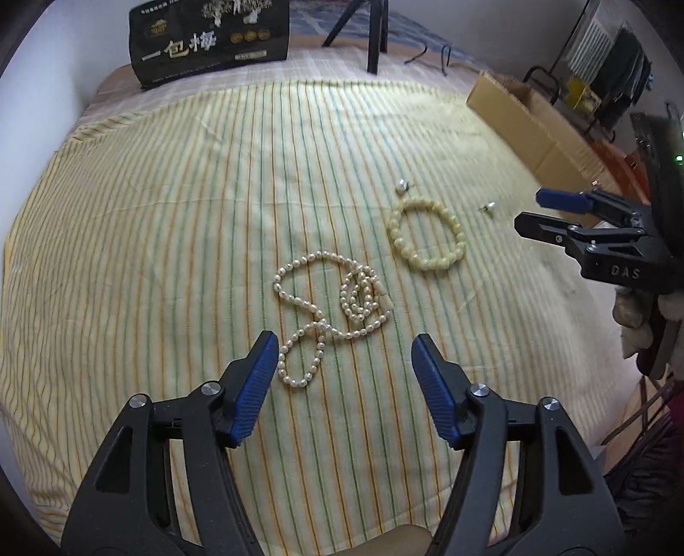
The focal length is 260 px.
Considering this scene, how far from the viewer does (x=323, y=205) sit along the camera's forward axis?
0.578 feet

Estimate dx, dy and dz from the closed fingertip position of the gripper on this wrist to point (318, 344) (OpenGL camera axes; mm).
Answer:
(-13, -5, -7)

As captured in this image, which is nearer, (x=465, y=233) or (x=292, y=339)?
(x=292, y=339)

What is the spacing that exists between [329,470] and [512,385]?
13.0cm

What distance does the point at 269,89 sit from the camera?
0.238 m

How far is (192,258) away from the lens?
144 mm

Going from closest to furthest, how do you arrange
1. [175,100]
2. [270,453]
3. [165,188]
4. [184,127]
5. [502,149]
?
1. [270,453]
2. [165,188]
3. [184,127]
4. [175,100]
5. [502,149]

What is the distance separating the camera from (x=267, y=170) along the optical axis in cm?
18.3

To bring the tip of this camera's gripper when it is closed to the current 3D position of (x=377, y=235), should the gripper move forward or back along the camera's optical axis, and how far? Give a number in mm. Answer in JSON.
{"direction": "forward", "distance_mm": 42}

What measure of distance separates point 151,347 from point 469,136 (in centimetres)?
35.6

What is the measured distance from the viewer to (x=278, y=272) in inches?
5.89

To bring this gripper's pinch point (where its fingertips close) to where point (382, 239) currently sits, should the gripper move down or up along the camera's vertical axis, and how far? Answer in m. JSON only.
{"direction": "up", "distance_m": 0.055}

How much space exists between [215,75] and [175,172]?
0.207 m

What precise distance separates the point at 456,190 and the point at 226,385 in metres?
0.216

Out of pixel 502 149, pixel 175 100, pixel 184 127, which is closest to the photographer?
pixel 184 127

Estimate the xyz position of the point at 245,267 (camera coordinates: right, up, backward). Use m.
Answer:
(-0.057, 0.002, -0.148)

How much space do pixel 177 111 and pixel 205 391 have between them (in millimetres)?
281

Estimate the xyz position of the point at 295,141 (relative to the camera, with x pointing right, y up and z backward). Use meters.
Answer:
(-0.040, 0.109, -0.203)

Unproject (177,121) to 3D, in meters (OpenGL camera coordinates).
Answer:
(-0.168, 0.151, -0.197)

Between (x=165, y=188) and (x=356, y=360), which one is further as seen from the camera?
(x=165, y=188)

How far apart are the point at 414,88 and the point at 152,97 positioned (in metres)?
0.353

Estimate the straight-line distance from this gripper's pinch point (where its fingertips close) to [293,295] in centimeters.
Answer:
3.8

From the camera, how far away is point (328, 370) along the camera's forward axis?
133 mm

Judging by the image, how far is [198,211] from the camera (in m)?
0.158

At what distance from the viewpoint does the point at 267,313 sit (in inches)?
5.48

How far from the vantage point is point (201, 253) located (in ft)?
0.477
